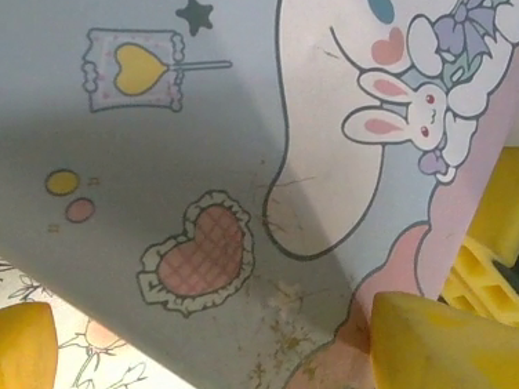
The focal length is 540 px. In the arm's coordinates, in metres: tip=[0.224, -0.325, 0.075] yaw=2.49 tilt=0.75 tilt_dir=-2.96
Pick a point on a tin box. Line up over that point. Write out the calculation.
Tin box: pixel (169, 3)
Spot straight below the gripper: (211, 325)
Gap right in the image ≈ -0.015 m
Gap up in the image ≈ 0.051 m
Image right, in the arm's axes = (cos(yaw), sin(yaw)) = (cos(2.49), sin(2.49)) = (-0.795, 0.606)
Image up, in the arm's axes = (-sin(yaw), cos(yaw)) = (-0.606, -0.795)
Move = gap right · image right + gap up · image up = -0.015 · (-0.795, 0.606) + 0.051 · (-0.606, -0.795) = (-0.019, -0.050) m
Target = tip + move = (0.224, -0.325) + (-0.019, -0.050) = (0.205, -0.375) m
Length of the move = √((-0.019)² + (-0.050)²) = 0.053 m
Already lined up (within 0.02 m)? 0.053 ≥ 0.02, so no
